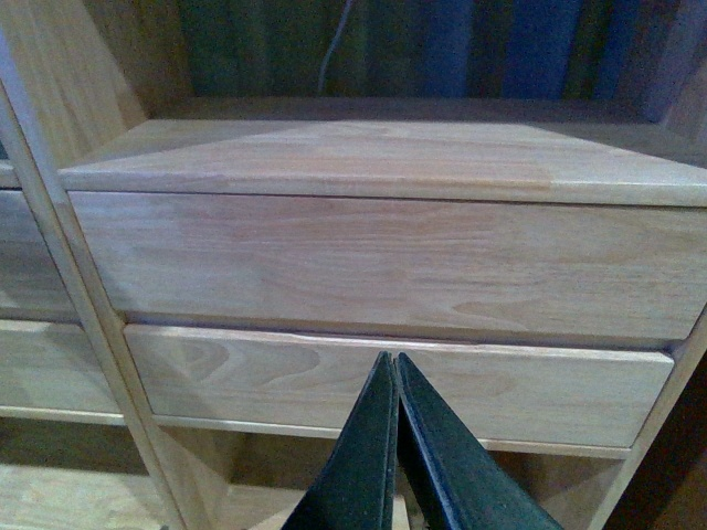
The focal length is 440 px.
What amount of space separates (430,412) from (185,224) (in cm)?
36.1

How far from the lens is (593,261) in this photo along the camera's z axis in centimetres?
37.1

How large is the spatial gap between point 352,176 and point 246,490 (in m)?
0.78

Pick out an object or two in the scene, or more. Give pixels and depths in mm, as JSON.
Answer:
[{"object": "drawer fronts", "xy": [387, 266], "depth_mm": 395}]

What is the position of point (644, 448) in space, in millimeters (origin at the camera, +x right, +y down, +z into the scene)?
(335, 206, 502)

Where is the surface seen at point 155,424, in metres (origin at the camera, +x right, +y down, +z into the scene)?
(-0.261, 0.203, 0.576)

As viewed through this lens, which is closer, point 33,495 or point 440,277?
point 440,277

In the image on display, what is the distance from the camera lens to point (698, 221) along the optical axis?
1.126 ft

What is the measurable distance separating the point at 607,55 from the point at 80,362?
2.689 ft

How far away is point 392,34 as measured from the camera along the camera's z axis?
0.66m

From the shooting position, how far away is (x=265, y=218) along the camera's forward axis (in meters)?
0.38

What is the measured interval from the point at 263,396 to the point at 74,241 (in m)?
0.26

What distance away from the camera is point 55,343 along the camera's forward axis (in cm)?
50.1

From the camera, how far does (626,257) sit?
36.7 centimetres

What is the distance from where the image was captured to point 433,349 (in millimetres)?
447

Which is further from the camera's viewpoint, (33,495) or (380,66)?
(33,495)

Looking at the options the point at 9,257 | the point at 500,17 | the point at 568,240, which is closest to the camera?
the point at 568,240

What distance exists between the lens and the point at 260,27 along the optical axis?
68.2 cm
